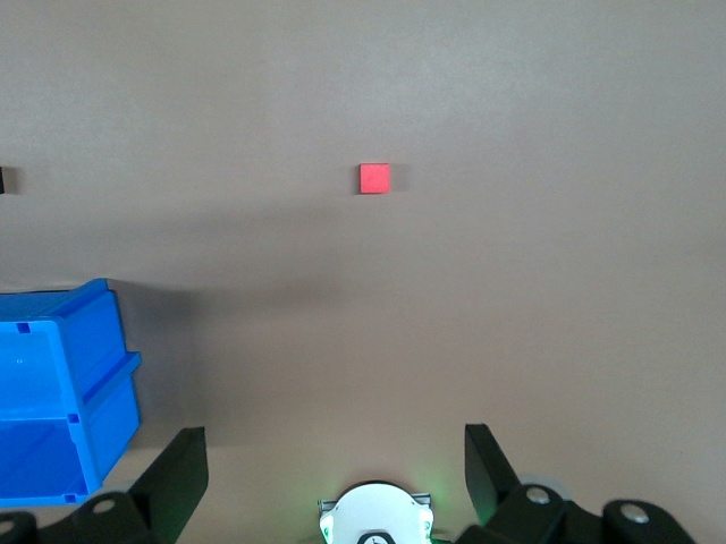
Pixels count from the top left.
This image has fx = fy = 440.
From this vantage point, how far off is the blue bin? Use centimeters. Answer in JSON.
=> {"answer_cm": 49.9}
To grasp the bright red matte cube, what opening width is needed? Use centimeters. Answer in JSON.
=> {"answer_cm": 3.5}
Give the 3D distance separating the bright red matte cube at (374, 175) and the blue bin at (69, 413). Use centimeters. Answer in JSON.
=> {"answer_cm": 45.3}
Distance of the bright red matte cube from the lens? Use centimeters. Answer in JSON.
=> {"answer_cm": 54.3}
